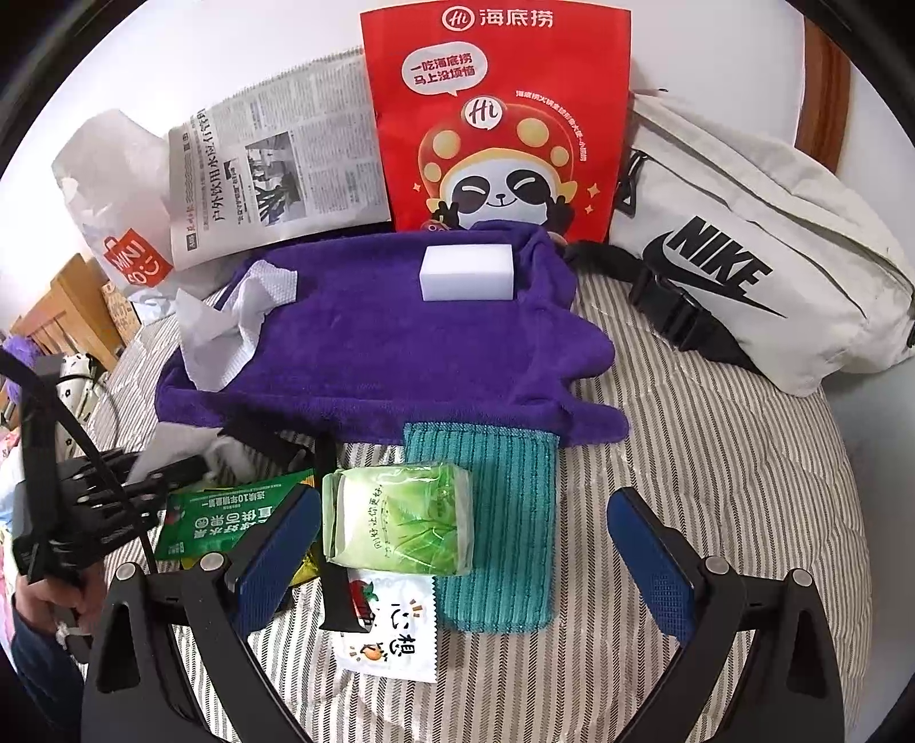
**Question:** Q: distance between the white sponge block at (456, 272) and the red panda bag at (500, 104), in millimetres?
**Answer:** I get 164 millimetres.

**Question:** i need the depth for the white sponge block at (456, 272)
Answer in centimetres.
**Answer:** I'd say 28.6 centimetres.

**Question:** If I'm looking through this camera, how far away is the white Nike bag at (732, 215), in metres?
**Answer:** It's roughly 0.203 metres from the lens.

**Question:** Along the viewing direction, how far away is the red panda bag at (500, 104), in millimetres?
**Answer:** Depth: 232 millimetres.

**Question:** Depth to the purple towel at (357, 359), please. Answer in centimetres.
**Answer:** It's roughly 27.6 centimetres from the lens.

